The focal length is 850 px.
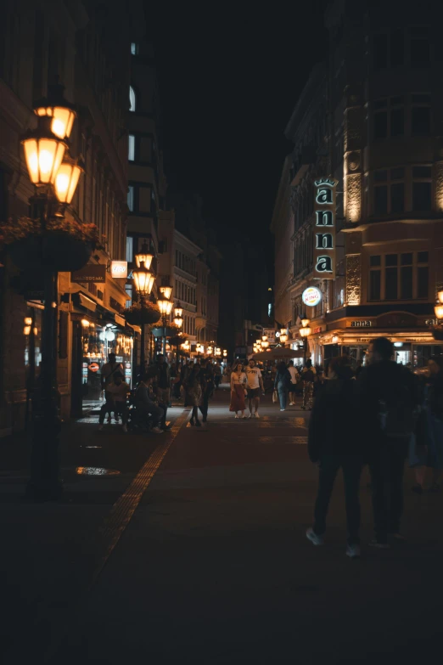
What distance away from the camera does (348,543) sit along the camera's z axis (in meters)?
7.39

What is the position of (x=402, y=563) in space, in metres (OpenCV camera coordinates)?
(1.53, 1.95, 7.22)

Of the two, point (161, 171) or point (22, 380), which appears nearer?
point (22, 380)

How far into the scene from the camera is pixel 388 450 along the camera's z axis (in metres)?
8.07

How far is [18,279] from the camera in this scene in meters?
18.2

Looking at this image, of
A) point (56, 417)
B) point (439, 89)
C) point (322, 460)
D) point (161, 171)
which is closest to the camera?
point (322, 460)

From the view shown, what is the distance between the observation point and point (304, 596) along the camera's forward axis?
6.12 metres

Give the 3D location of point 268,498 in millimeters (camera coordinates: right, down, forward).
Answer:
(585, 2064, 10609)

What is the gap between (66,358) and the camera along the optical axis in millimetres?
24297

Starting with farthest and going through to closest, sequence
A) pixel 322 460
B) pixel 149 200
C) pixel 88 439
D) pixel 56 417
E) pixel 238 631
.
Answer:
pixel 149 200 > pixel 88 439 > pixel 56 417 > pixel 322 460 > pixel 238 631

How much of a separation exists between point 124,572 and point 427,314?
37091mm

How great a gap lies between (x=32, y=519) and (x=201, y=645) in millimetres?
4257

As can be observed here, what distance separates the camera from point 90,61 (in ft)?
98.4

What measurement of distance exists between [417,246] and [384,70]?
902cm

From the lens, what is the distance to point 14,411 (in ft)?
62.3

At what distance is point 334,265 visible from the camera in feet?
150

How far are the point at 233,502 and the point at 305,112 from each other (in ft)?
183

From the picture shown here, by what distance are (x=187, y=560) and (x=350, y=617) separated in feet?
6.47

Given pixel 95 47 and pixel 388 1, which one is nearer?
pixel 95 47

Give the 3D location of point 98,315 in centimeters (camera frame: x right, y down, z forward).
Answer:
(-401, -55, 2777)

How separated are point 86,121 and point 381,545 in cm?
2320

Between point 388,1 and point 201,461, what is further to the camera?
point 388,1

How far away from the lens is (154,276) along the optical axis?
83.4 feet
